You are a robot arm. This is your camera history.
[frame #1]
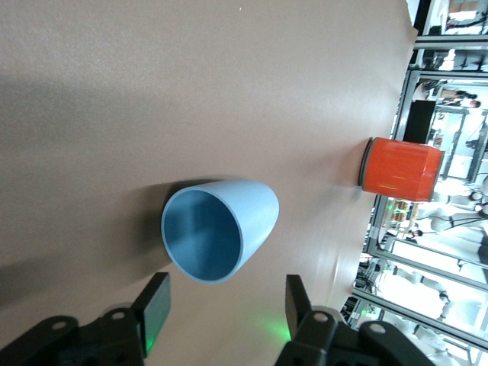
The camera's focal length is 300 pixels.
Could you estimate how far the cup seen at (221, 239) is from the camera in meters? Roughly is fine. 0.29
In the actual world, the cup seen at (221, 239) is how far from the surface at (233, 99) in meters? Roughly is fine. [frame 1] 0.14
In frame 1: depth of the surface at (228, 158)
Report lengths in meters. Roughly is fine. 0.31
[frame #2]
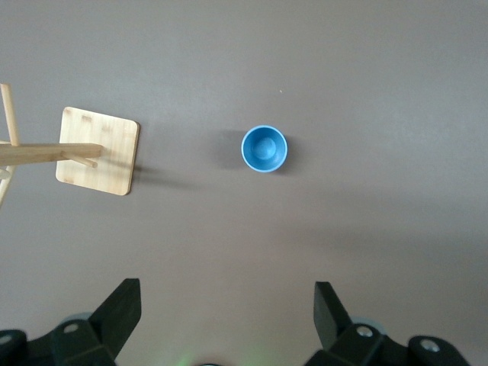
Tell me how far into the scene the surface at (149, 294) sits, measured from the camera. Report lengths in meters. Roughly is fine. 0.67
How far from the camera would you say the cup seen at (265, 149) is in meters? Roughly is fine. 0.59
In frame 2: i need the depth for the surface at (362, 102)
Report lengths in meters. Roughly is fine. 0.59
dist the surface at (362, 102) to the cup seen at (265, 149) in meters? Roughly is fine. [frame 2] 0.22
